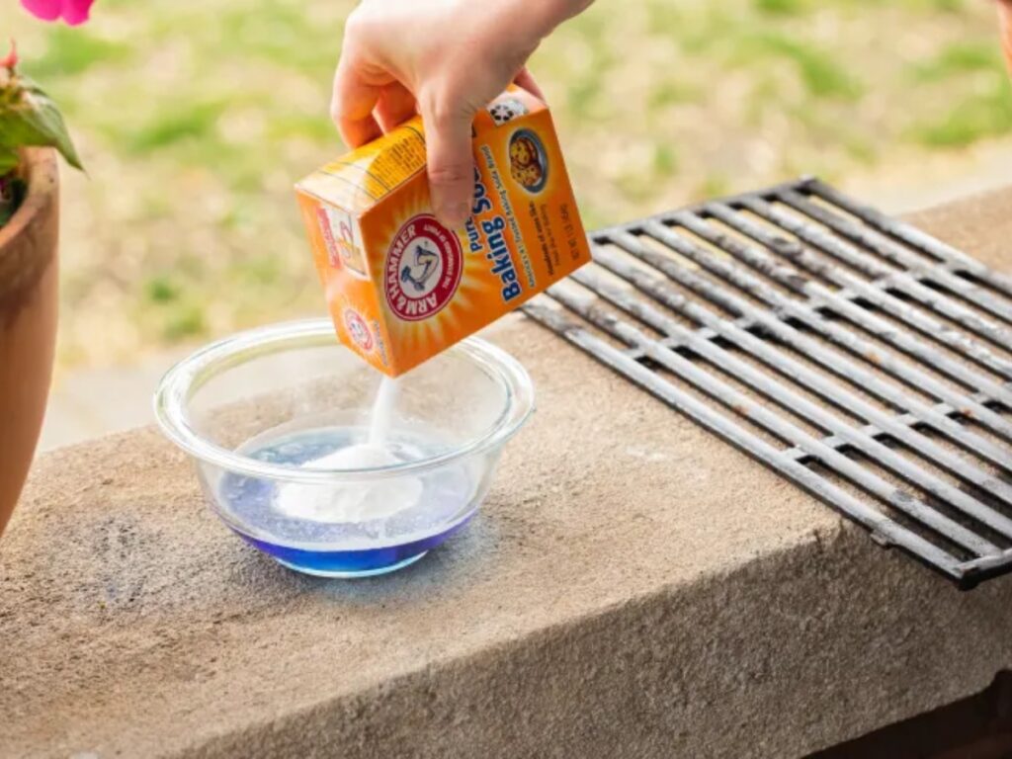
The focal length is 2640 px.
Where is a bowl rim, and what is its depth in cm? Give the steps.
Pixel: (321, 336)
Endpoints: (154, 396), (534, 406)
Size in the image = sqrt((534 - 154)**2 + (406 - 396)**2) = 380 px
Physical size ~ 17.4 cm
Distance from the camera = focal length * physical size / size in the image = 2640 * 17.4 / 380 = 120.9 cm
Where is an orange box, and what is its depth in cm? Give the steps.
Pixel: (429, 259)
Endpoints: (326, 295), (564, 168)
Size in the image = sqrt((564 - 326)**2 + (295 - 168)**2) = 270 px
Physical size ~ 11.6 cm
Distance from the camera = focal length * physical size / size in the image = 2640 * 11.6 / 270 = 113.4 cm
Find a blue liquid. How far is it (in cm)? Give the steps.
Pixel: (346, 537)
Endpoints: (218, 502), (471, 512)
Size in the image = sqrt((471 - 218)**2 + (512 - 502)**2) = 253 px
Physical size ~ 11.0 cm
Distance from the camera = focal length * physical size / size in the image = 2640 * 11.0 / 253 = 114.8 cm
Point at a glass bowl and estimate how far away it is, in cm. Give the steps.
Pixel: (322, 413)
Endpoints: (164, 431), (498, 456)
Size in the image = sqrt((498 - 164)**2 + (456 - 431)**2) = 335 px
Physical size ~ 15.3 cm
Distance from the camera = focal length * physical size / size in the image = 2640 * 15.3 / 335 = 120.6 cm
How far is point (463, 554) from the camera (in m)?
1.174
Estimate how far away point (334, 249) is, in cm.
111.4
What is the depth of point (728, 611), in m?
1.154
